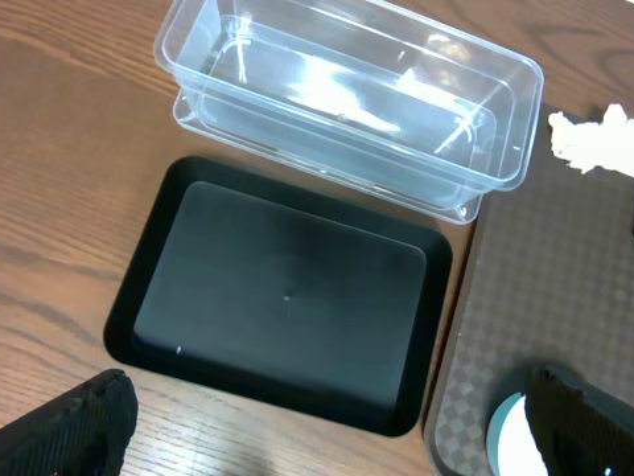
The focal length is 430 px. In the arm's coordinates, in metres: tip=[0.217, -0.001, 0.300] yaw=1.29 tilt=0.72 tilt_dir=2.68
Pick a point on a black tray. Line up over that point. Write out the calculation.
Black tray: pixel (280, 299)
Going straight down, the gripper lands at: (272, 356)
Gap right in the image ≈ 0.006 m
Gap up in the image ≈ 0.052 m
Image right, in the arm's axes = (cos(yaw), sin(yaw)) = (cos(1.29), sin(1.29)) = (0.277, 0.961)
Image up, in the arm's axes = (-sin(yaw), cos(yaw)) = (-0.961, 0.277)
Move = gap right × image right + gap up × image up = 0.006 × (0.277, 0.961) + 0.052 × (-0.961, 0.277) = (-0.048, 0.020) m
Target = tip + move = (0.217, -0.001) + (-0.048, 0.020) = (0.169, 0.019) m
Length of the move = √((-0.048)² + 0.020²) = 0.052 m
Lined up before the move (within 0.02 m)? 0.052 ≥ 0.02, so no
